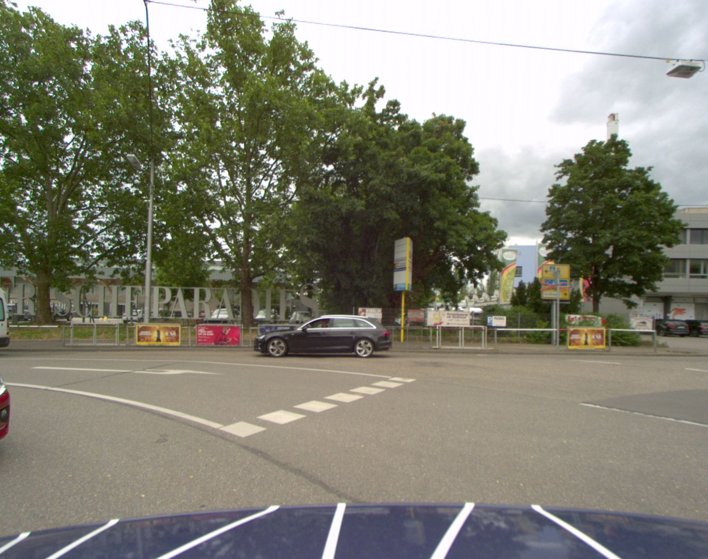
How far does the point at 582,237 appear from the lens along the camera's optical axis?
73.4 ft

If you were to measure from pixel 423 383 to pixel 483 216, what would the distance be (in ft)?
50.0

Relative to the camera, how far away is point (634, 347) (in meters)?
20.0

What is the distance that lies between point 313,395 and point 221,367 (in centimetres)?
423

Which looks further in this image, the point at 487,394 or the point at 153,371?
the point at 153,371

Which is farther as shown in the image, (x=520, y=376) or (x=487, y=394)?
(x=520, y=376)

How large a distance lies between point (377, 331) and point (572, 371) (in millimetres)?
5711

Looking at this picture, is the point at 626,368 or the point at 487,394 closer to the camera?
the point at 487,394

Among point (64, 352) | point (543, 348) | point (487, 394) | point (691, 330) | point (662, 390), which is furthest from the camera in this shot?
point (691, 330)

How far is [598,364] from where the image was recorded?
506 inches

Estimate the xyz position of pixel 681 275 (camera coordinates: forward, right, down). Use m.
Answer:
(41.18, 34.30, -0.24)

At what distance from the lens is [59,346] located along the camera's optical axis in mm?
16002

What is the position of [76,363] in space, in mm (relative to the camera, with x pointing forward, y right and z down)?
(10750, -8208, 2500)

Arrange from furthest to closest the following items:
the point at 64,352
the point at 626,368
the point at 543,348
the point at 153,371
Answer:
1. the point at 543,348
2. the point at 64,352
3. the point at 626,368
4. the point at 153,371

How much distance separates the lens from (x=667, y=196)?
65.5ft

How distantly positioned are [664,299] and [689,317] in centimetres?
318

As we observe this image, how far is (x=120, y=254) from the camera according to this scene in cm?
2471

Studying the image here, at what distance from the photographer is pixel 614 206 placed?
2064 centimetres

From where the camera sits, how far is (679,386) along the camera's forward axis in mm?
8802

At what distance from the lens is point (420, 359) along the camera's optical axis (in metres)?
13.6

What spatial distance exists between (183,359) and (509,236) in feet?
51.6

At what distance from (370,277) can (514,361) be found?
873 centimetres

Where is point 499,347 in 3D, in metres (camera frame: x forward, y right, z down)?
(17.92, 6.86, 3.28)
